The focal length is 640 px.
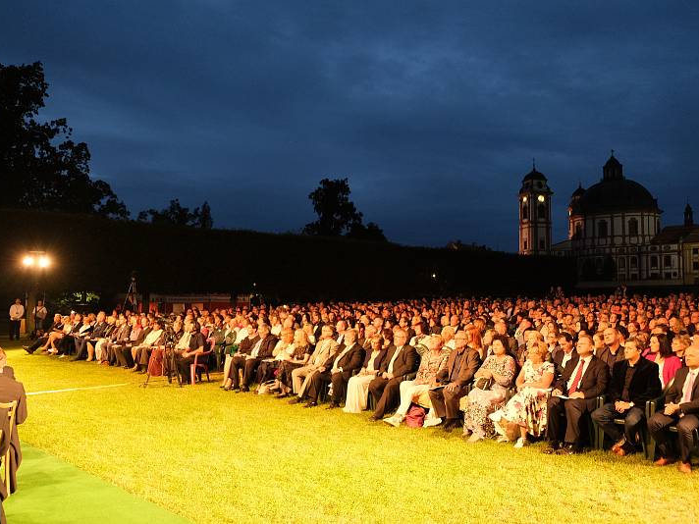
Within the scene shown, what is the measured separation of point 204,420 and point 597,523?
219 inches

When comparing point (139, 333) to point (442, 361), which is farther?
point (139, 333)

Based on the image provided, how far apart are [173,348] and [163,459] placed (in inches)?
238

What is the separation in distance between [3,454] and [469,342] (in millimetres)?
6286

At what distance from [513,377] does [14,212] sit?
21.8m

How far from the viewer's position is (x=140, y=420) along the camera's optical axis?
8849 millimetres

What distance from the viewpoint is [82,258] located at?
83.7 feet

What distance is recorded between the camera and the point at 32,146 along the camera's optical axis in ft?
114

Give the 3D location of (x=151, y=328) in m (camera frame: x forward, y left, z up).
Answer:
(15.53, 4.77, -1.60)

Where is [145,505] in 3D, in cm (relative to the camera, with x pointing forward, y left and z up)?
(538, 170, -204)

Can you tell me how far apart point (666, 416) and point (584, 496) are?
1.62 meters

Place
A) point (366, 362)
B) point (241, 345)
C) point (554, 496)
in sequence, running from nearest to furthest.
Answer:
point (554, 496) → point (366, 362) → point (241, 345)

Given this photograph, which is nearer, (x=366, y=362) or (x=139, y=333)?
(x=366, y=362)

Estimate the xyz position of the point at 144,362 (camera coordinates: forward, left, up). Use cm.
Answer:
(1417, 451, -222)

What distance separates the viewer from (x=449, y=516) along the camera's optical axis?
5059 mm

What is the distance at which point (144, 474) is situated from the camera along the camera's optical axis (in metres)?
6.28

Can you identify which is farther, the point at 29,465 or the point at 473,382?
the point at 473,382

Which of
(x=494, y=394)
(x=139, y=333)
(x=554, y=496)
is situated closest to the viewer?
(x=554, y=496)

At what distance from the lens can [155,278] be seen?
27695 mm

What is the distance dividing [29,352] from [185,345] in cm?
708

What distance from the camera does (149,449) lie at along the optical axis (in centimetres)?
723

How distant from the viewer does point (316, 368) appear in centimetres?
1053

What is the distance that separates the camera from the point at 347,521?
196 inches
